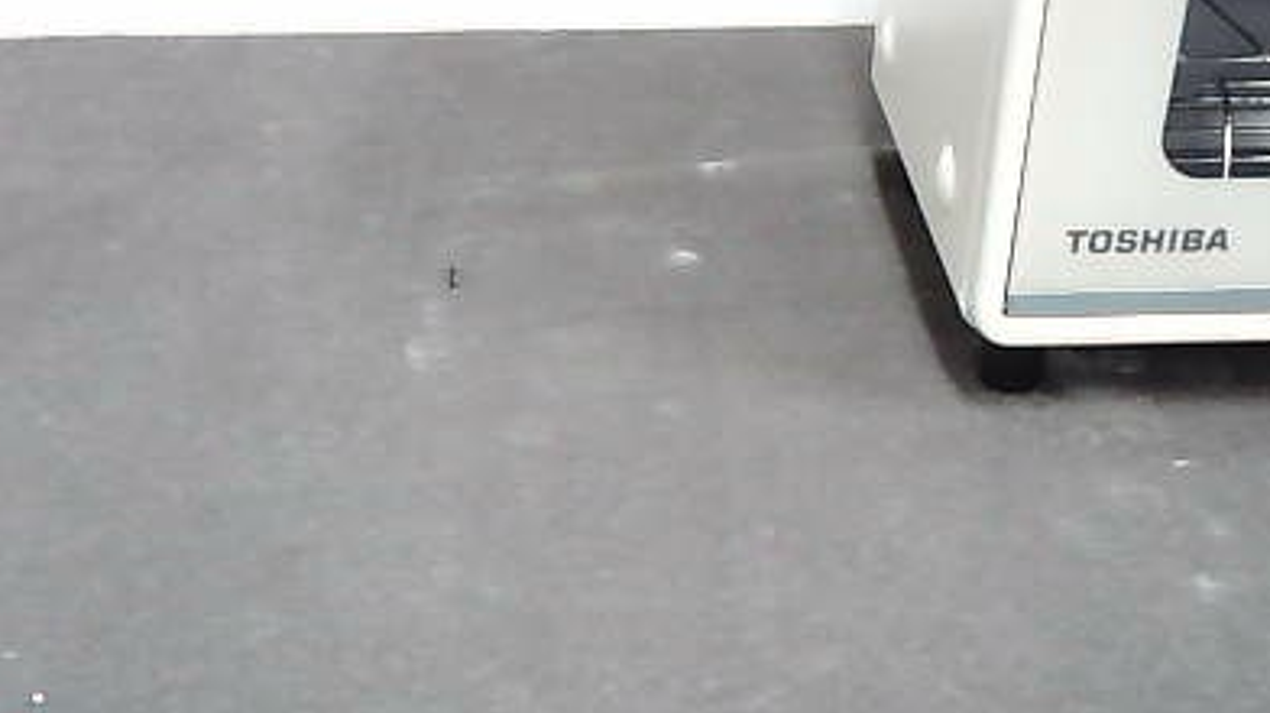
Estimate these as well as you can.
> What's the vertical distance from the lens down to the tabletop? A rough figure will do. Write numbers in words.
twenty-one centimetres
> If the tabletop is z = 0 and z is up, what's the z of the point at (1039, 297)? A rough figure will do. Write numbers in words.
four centimetres
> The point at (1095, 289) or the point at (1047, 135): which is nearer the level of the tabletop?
the point at (1095, 289)
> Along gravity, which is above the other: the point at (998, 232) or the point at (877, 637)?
the point at (998, 232)
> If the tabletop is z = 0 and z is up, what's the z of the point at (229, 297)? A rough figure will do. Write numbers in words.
zero centimetres
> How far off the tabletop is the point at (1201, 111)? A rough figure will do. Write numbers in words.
eight centimetres
